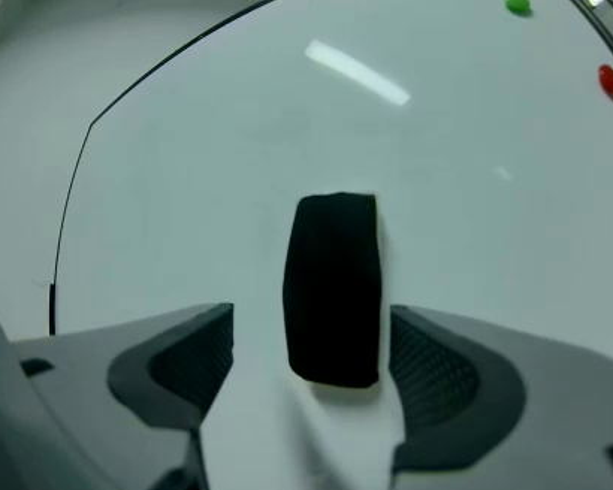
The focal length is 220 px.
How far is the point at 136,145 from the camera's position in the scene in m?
0.32

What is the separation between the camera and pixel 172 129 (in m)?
0.27

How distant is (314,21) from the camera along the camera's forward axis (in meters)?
0.18

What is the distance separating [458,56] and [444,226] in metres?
0.14

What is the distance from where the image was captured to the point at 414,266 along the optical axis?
0.440 ft

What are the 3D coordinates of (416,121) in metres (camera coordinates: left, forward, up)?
(-0.080, 0.135, 0.085)

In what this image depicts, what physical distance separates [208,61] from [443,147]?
351 mm

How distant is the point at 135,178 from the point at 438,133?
1.325 ft

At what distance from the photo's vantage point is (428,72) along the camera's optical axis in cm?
13.0

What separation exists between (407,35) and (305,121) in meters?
0.13

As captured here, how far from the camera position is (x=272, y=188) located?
0.18 m

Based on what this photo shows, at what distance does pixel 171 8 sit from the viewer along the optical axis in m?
0.91

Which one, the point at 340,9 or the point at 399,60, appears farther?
the point at 340,9

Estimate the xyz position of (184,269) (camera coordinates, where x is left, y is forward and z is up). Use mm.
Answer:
(125, 223, -29)

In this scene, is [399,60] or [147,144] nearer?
[399,60]

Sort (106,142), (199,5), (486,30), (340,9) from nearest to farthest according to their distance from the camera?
(486,30), (340,9), (106,142), (199,5)

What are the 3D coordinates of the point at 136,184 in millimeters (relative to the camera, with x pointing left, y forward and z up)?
(264, 293, 81)

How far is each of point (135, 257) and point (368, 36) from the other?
388 millimetres

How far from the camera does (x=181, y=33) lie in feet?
3.11

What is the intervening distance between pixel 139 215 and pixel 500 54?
445 millimetres

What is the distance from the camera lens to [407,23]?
0.446 ft

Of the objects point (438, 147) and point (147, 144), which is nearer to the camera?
point (438, 147)

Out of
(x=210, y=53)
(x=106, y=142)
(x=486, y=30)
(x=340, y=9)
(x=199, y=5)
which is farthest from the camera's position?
(x=199, y=5)
